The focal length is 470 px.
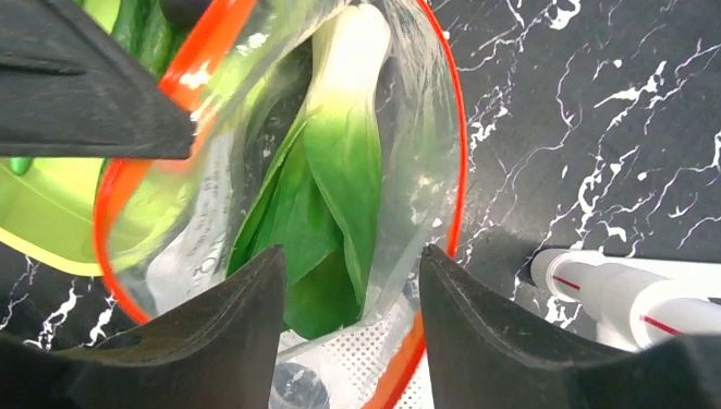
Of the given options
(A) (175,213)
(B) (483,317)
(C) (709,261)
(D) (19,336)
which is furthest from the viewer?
(D) (19,336)

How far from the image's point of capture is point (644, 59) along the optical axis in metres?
0.367

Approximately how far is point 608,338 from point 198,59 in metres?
0.213

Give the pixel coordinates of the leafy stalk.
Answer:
[341, 144]

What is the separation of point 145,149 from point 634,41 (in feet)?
1.242

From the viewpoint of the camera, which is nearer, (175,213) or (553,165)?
(175,213)

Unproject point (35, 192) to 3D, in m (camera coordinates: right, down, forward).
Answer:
(-0.264, -0.010, 0.378)

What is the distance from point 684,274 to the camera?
13.61 inches

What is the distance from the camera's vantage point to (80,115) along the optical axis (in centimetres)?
12.8

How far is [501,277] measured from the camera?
37.4 centimetres

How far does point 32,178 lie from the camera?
0.386 meters

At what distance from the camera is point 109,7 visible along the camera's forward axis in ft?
1.273

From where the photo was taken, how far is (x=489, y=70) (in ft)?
1.229

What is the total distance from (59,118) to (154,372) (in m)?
0.101

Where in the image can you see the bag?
[211, 177]

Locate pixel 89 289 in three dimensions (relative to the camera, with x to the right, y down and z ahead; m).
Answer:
(-0.228, 0.072, 0.396)

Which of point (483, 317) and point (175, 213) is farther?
point (175, 213)

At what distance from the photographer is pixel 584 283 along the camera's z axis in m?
0.256

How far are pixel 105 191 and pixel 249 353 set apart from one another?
77 mm
